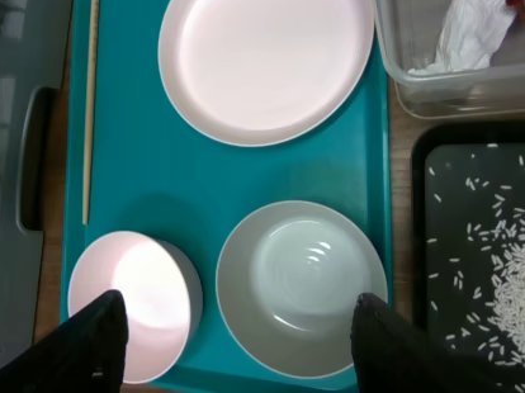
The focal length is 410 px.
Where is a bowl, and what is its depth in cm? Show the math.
Location: (298, 260)
Endpoints: (258, 361), (336, 212)
Span in pixels = sqrt((336 - 258)**2 + (361 - 212)**2) = 168 px
Real span ~ 12.2 cm
Depth = focal length * real span / span in pixels = 410 * 12.2 / 168 = 29.8 cm
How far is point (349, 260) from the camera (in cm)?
30.8
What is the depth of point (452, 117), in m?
0.30
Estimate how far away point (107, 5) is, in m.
0.43
